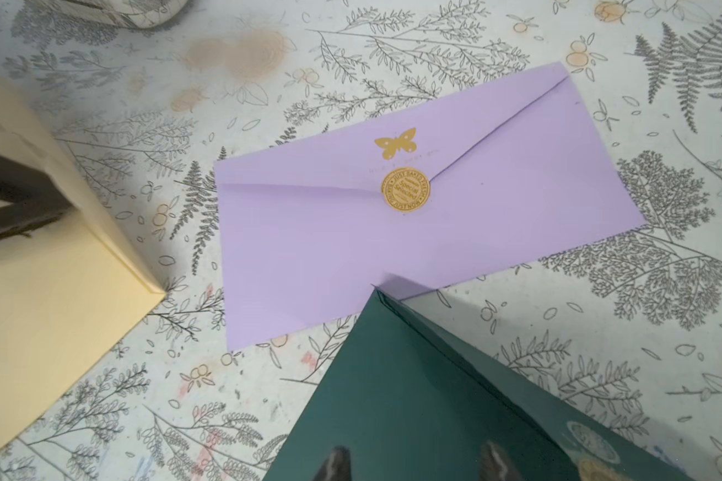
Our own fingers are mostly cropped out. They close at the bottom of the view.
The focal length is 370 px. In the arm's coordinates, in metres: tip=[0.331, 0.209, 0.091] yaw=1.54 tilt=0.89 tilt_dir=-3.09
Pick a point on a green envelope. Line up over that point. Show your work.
Green envelope: pixel (435, 382)
Going straight down, the gripper lands at: (432, 453)
Gap right in the picture: about 0.002 m
Gap up in the picture: about 0.028 m
Picture right, in the arm's axes = (cos(yaw), sin(yaw)) = (cos(1.54), sin(1.54)) = (0.031, 1.000)
Picture up, in the arm's axes = (-sin(yaw), cos(yaw)) = (-1.000, 0.031)
Move = gap right * picture right + gap up * picture up = 0.002 * (0.031, 1.000) + 0.028 * (-1.000, 0.031) = (-0.028, 0.003) m
Target = tip + move = (0.331, 0.209) + (-0.028, 0.003) = (0.303, 0.212) m
Length of the move = sqrt((-0.028)^2 + 0.003^2) = 0.028 m
Lined up before moving (within 0.02 m)? 0.028 >= 0.02, so no
